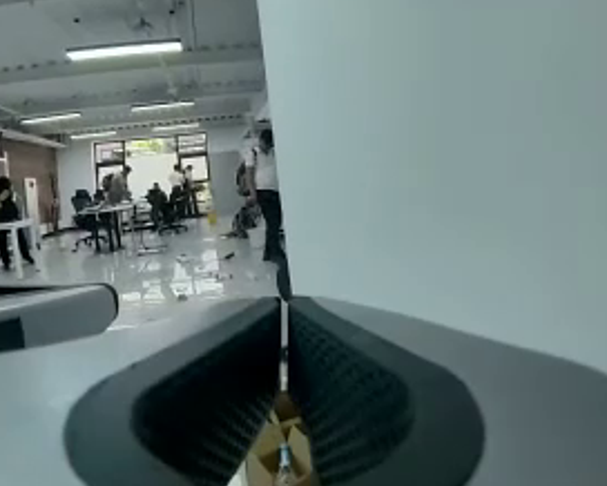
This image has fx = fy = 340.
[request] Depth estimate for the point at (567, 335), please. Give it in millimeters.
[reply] 275
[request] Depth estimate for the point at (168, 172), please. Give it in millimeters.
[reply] 4834
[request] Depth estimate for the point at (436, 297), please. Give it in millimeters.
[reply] 472
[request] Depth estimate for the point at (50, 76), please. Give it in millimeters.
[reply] 3626
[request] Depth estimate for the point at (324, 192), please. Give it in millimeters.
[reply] 838
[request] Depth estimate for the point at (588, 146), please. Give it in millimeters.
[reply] 211
